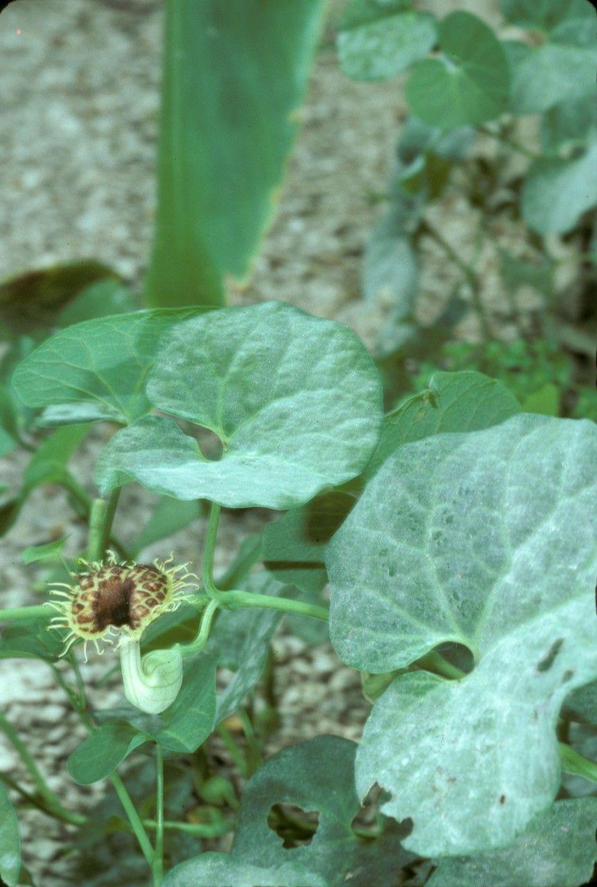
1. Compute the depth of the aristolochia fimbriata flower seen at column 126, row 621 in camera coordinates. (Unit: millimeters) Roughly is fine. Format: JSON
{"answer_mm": 289}
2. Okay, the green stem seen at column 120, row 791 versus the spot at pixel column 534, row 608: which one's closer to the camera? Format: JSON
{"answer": "spot at pixel column 534, row 608"}
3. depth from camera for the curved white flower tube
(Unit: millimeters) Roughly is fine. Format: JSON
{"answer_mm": 287}
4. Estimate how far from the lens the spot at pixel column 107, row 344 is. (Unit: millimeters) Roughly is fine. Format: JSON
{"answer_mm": 324}
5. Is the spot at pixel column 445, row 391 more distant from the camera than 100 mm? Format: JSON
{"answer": true}
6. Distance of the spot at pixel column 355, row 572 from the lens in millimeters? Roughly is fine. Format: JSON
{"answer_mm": 290}
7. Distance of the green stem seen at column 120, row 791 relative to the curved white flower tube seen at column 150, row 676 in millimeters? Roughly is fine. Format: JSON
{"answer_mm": 51}
